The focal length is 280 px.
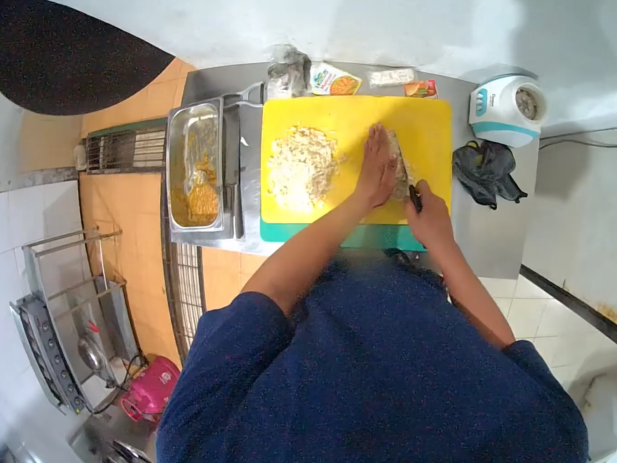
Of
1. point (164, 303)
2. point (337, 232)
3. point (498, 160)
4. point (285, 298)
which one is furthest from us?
point (164, 303)

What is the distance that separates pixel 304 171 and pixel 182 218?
36.2 centimetres

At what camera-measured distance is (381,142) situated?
0.540 m

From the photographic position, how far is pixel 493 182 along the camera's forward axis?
532 mm

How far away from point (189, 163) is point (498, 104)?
0.768 metres

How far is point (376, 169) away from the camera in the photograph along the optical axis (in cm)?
53.1

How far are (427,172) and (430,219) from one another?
122mm

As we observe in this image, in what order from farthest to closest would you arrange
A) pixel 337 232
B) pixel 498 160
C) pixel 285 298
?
pixel 498 160, pixel 337 232, pixel 285 298

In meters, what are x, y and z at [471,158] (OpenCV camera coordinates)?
(0.361, -0.172, 0.541)

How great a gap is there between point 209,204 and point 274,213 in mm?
188

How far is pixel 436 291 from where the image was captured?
40.5 cm

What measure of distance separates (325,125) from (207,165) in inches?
13.01

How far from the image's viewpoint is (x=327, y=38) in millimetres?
464

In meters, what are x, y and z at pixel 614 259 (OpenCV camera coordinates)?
(0.836, 0.071, 0.419)

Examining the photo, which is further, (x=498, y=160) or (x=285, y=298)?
(x=498, y=160)

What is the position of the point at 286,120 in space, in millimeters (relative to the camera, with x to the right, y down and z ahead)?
(-60, -258, 621)

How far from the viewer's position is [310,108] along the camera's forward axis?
0.606 m

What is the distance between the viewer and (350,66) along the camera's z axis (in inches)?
23.07

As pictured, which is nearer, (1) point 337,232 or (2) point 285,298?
(2) point 285,298

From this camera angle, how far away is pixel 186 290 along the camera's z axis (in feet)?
5.761

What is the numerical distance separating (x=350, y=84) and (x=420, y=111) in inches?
7.02

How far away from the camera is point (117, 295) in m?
1.777
